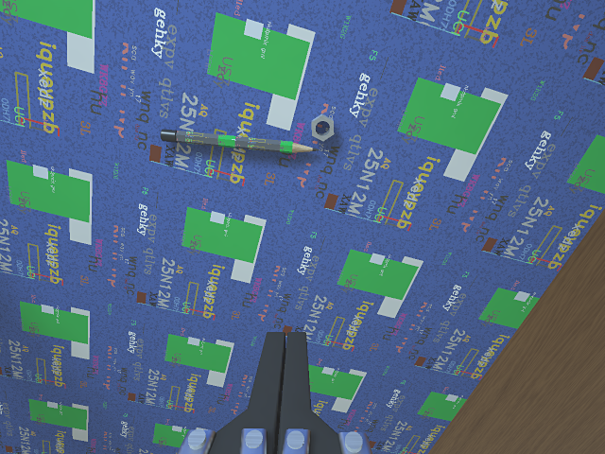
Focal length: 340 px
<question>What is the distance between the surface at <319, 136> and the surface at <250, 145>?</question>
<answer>6.1 cm</answer>
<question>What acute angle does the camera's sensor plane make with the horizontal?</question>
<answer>25 deg</answer>
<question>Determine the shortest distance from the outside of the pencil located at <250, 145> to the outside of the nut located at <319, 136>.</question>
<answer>0.9 cm</answer>
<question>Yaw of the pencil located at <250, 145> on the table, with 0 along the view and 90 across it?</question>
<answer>87 deg</answer>
